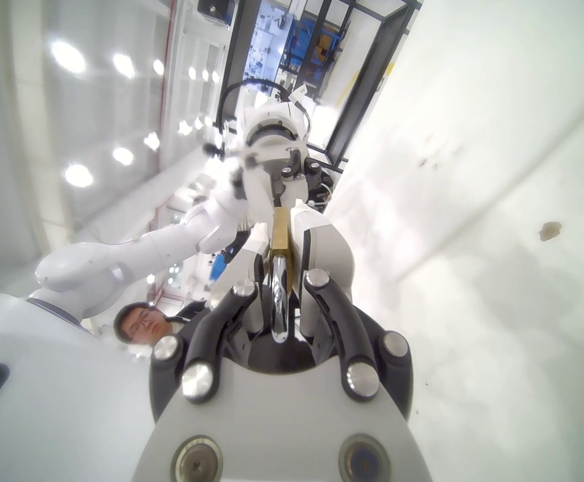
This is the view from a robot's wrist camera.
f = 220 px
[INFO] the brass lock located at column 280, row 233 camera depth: 114 millimeters
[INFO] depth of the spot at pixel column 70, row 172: 3282 millimeters
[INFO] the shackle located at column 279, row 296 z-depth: 103 millimeters
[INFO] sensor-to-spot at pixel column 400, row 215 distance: 282 millimeters
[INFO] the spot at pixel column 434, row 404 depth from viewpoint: 173 millimeters
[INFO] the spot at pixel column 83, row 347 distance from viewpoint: 270 millimeters
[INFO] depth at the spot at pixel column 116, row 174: 4139 millimeters
